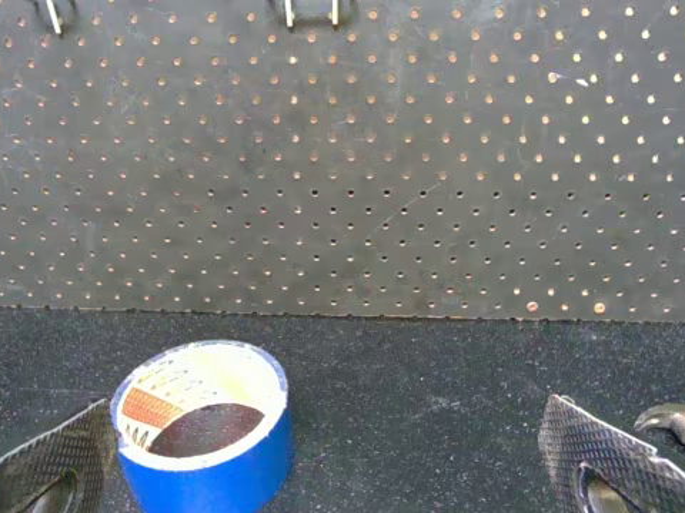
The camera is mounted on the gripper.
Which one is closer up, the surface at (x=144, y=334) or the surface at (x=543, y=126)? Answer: The surface at (x=543, y=126).
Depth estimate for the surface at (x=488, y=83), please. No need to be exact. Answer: ~0.30 meters.
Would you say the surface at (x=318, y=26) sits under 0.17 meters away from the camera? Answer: No.
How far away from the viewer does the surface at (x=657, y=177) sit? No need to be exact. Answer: ~0.33 meters.
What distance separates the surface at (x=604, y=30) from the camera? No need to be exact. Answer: ~0.29 meters.
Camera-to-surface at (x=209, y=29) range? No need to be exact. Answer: ~0.30 meters.
